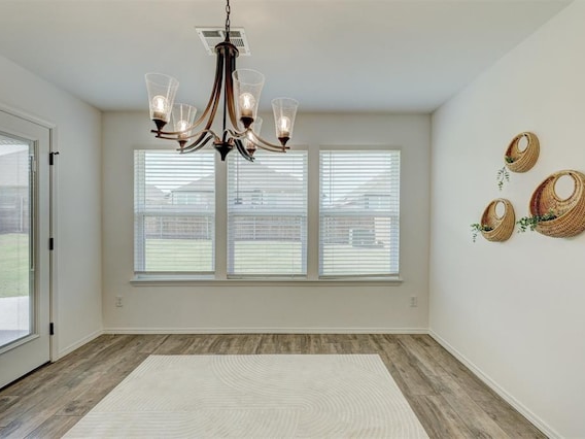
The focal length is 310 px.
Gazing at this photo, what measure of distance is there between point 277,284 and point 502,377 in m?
2.31

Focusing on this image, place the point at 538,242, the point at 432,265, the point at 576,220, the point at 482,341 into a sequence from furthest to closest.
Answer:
the point at 432,265
the point at 482,341
the point at 538,242
the point at 576,220

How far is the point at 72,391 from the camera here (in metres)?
2.53

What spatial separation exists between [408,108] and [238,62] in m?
2.01

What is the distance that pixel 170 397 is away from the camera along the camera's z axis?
240cm

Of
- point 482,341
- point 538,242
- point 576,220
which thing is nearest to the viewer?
point 576,220

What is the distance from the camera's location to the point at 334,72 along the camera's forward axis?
2.66m

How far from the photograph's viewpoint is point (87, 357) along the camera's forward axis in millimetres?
3142

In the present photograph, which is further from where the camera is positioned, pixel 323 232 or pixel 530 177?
pixel 323 232

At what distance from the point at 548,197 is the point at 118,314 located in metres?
4.31

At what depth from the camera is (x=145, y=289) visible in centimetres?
376

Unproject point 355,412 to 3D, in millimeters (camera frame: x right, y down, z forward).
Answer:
(449, 1359, 2171)

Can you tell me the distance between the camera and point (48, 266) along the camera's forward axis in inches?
117

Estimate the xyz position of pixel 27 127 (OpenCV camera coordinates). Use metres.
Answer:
(-2.27, -0.79, 2.75)

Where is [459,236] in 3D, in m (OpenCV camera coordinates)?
(1.66, 0.17, 3.02)

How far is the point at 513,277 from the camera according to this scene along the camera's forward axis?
2.26m

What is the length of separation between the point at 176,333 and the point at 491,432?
3205 mm

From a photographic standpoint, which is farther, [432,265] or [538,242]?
[432,265]

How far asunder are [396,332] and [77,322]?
3.55 m

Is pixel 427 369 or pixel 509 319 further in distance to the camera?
pixel 427 369

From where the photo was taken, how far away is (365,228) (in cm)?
374

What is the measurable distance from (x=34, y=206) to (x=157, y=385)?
1.91 metres

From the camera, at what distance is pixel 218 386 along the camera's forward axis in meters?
2.54
